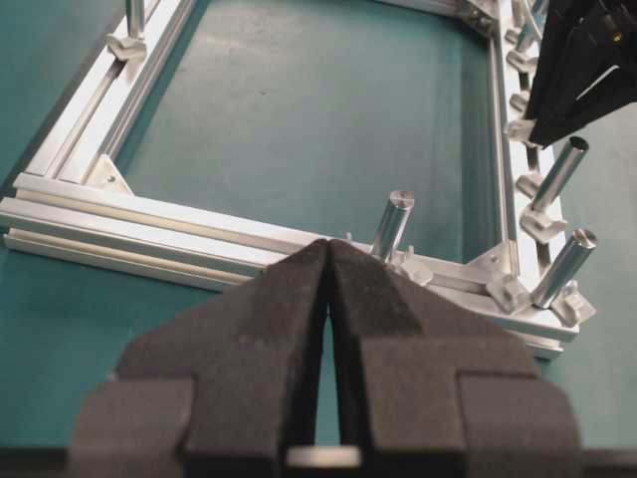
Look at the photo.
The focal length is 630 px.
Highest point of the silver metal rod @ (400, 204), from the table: 7.7 centimeters
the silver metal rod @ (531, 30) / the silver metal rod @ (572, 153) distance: 16.6 centimeters
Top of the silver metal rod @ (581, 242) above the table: 7.9 centimeters
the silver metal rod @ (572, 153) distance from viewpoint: 34.4 centimeters
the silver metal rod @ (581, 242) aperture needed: 1.2 centimeters
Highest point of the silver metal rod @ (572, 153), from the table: 8.1 centimeters
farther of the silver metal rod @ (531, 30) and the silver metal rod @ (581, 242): The silver metal rod @ (531, 30)
